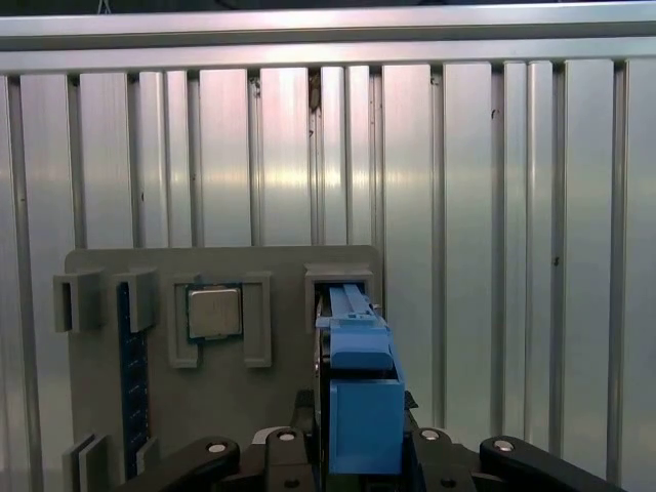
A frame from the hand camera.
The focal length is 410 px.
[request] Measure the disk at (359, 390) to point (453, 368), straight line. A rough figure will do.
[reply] ~18 cm
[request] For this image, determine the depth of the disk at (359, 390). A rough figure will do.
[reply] ~11 cm
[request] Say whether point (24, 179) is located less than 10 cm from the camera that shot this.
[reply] no
